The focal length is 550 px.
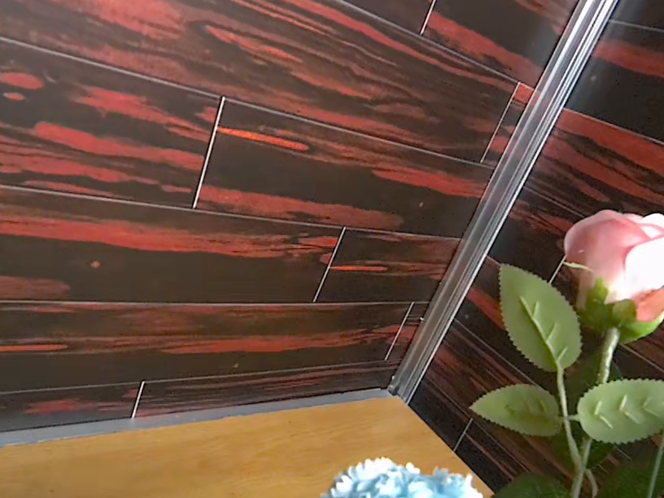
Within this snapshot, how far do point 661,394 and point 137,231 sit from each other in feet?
1.443

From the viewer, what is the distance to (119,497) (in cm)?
52.3

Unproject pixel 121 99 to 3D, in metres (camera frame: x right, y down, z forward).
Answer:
(-0.185, -0.121, 0.467)

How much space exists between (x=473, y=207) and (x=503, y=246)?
0.075 metres

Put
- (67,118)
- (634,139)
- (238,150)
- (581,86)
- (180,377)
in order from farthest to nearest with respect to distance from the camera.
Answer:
1. (581,86)
2. (634,139)
3. (180,377)
4. (238,150)
5. (67,118)

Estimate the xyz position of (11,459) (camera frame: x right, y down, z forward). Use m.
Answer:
(-0.333, 0.205, 0.507)

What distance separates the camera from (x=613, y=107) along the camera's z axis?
32.16 inches

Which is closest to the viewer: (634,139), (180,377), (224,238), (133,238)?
(133,238)

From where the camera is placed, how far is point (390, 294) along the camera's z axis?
2.857 feet

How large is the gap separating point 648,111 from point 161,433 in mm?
724

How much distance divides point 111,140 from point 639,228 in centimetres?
39.7

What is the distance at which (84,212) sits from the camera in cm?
48.7

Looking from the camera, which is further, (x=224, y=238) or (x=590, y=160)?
(x=590, y=160)

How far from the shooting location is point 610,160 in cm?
81.2

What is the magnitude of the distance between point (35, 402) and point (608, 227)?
1.776ft

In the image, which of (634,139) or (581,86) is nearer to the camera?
(634,139)

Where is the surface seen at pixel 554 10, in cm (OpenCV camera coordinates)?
(27.9, -28.6, 80.1)

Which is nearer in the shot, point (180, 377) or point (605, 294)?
point (605, 294)

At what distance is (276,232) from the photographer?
0.658 metres

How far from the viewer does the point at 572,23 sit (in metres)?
0.836

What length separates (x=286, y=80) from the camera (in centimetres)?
57.1

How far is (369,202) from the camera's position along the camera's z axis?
74.1cm

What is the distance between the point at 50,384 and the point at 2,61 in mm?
313
